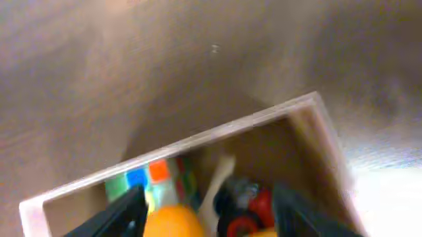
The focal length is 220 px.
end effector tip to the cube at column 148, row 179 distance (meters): 0.089
